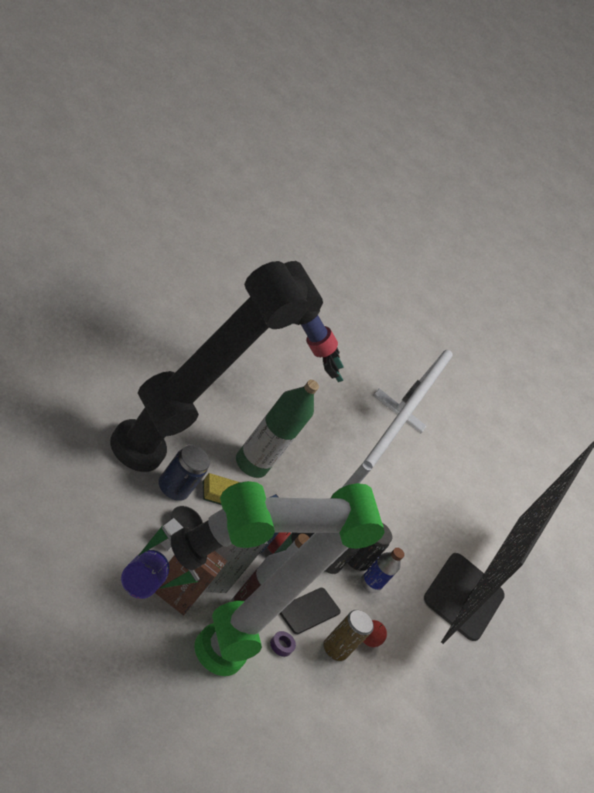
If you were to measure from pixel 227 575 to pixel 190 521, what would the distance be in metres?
0.202

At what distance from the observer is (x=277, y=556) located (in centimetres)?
397.5

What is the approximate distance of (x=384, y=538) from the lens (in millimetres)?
4327

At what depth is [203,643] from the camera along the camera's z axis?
156.30 inches

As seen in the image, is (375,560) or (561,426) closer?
(375,560)

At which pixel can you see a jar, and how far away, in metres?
[145,574], 3.634 metres

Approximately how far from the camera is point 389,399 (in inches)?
190.04

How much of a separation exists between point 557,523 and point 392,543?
57.9cm

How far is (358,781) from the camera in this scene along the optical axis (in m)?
3.985

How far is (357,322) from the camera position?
4.987 m

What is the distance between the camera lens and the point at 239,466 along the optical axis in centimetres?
441.1

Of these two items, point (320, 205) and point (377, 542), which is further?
point (320, 205)

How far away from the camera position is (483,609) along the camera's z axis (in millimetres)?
4505

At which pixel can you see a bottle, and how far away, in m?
(277, 430), 4.301 m

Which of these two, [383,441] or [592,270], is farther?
[592,270]

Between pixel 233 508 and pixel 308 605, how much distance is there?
0.723 metres

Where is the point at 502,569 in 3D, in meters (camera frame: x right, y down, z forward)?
(0.470, 0.396, 4.208)

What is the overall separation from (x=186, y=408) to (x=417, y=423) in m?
0.907

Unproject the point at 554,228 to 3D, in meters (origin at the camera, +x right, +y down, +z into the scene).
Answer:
(0.809, -0.525, 5.768)
